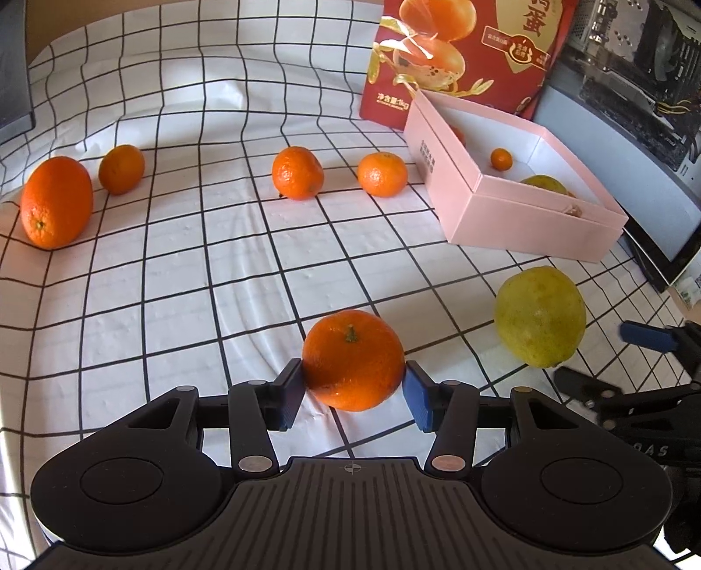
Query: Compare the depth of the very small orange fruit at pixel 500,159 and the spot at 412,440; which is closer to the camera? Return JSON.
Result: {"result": "spot at 412,440"}
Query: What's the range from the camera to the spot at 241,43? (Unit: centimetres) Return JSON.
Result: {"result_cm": 29.8}
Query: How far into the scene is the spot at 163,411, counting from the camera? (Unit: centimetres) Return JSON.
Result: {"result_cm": 7.4}
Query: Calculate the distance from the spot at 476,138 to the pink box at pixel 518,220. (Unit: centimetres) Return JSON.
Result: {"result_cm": 19.3}
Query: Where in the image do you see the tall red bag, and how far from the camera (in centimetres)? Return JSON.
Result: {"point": [459, 56], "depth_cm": 29.8}
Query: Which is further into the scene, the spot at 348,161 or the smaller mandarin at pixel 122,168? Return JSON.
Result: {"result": "spot at 348,161"}
